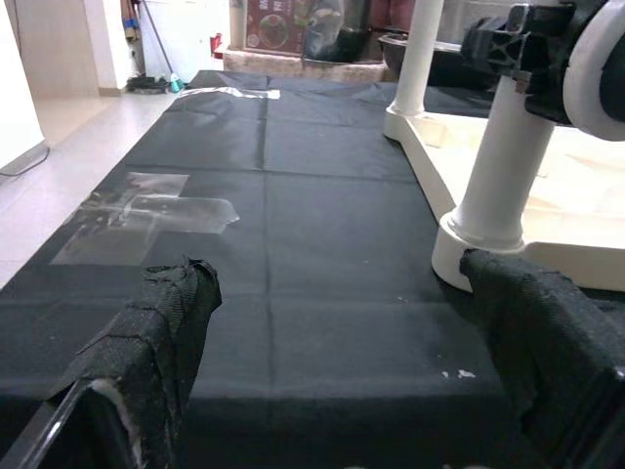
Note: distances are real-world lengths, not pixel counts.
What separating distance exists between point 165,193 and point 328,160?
17.8 centimetres

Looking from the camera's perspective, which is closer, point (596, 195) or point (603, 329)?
point (603, 329)

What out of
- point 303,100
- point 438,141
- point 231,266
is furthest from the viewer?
point 303,100

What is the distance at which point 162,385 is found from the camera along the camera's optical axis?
6.8 centimetres

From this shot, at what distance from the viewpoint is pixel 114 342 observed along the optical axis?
63mm

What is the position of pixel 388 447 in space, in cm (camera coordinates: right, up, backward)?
(3.1, -9.3, -17.3)

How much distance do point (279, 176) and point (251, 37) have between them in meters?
0.954

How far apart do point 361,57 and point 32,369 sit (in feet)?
4.168

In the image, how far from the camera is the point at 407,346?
0.674 feet

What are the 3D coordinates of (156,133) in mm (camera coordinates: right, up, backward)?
(-183, 116, -452)

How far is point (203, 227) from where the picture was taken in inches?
11.23

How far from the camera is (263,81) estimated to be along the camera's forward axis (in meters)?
0.757

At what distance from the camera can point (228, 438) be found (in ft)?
0.535

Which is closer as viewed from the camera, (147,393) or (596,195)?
(147,393)

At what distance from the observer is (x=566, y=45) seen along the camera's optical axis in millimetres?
170

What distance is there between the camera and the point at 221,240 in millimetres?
272

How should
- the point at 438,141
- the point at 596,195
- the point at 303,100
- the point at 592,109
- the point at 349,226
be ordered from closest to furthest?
1. the point at 592,109
2. the point at 349,226
3. the point at 596,195
4. the point at 438,141
5. the point at 303,100

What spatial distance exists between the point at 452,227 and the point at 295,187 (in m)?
0.159

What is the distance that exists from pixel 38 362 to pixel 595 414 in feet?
0.656

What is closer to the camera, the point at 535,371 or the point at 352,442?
the point at 535,371

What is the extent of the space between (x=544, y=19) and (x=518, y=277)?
149 mm

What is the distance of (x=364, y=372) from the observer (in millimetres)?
188

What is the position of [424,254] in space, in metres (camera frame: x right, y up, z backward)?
(0.076, -0.014, -0.286)
